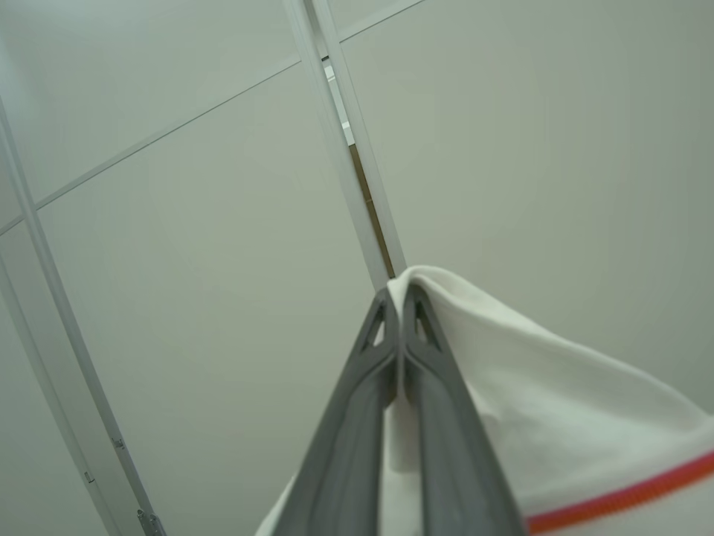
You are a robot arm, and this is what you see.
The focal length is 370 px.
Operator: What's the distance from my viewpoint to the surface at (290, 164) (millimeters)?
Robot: around 546 mm
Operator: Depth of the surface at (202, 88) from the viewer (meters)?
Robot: around 0.573 m
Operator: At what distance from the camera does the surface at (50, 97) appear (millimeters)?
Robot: around 667 mm
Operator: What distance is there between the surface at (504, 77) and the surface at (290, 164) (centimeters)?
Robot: around 31.3 cm
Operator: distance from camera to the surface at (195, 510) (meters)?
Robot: around 0.702 m
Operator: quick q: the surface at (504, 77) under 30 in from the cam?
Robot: yes
